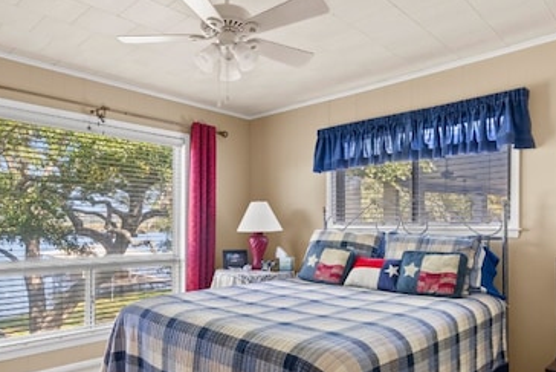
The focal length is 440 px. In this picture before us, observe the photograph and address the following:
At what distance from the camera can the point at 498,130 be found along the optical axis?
133 inches

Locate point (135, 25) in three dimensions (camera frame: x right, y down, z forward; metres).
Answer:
(-0.95, -1.04, 3.04)

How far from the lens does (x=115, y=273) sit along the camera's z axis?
410 cm

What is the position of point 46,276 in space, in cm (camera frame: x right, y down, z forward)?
(-198, 78, 365)

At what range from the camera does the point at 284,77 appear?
4.09m

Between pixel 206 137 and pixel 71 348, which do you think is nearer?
pixel 71 348

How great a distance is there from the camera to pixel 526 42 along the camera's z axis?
3.38 metres

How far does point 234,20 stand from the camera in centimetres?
242

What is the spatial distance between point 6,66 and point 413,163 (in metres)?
3.42

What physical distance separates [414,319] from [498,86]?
2.09m

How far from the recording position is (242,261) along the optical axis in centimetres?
468

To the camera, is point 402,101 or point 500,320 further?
point 402,101

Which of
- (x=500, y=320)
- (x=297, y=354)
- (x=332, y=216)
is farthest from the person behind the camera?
(x=332, y=216)

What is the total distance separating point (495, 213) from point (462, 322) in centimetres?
130

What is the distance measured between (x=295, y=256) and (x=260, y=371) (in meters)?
2.98

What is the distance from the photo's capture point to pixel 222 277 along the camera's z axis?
4.29 m

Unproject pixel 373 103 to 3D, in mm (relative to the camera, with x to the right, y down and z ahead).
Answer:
(877, -743, 4271)

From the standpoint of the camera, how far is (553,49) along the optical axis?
10.8 feet

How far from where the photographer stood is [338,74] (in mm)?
4019

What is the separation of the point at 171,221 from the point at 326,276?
1872mm

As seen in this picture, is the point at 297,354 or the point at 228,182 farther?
the point at 228,182

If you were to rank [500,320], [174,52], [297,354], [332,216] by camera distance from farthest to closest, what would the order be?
[332,216] > [174,52] > [500,320] > [297,354]

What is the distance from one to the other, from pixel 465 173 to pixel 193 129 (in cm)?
264
